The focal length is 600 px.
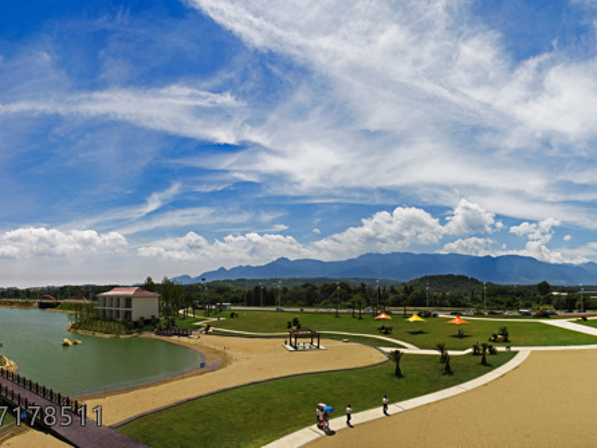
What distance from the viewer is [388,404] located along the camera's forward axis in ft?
110

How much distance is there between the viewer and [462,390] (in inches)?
1446

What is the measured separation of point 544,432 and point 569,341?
36935 mm

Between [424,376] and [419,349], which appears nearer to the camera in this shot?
[424,376]

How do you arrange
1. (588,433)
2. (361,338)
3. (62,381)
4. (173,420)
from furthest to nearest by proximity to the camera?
1. (361,338)
2. (62,381)
3. (173,420)
4. (588,433)

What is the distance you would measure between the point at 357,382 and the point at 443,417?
991cm

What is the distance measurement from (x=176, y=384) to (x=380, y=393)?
1590cm

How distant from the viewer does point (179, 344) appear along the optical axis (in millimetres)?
76429

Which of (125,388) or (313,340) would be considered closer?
(125,388)

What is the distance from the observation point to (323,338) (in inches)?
2905

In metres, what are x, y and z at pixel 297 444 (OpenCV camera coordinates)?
(0.13, 9.62, 26.25)

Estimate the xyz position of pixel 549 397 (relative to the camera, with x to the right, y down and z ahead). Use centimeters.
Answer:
(1512, 1050, 3427)

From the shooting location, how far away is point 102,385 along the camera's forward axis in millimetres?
48098

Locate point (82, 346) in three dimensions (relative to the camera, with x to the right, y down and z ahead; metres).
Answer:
(-25.14, 14.96, 76.48)

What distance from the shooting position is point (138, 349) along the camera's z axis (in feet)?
238

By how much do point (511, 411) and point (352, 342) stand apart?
37483 millimetres

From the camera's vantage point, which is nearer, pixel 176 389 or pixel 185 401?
pixel 185 401

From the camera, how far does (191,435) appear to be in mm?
29063

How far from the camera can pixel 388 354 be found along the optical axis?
5428 centimetres

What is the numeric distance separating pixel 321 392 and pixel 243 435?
8.89 metres

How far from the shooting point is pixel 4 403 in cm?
4139

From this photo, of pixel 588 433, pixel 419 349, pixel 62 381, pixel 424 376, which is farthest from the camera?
pixel 419 349

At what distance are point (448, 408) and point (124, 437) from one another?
16437 mm
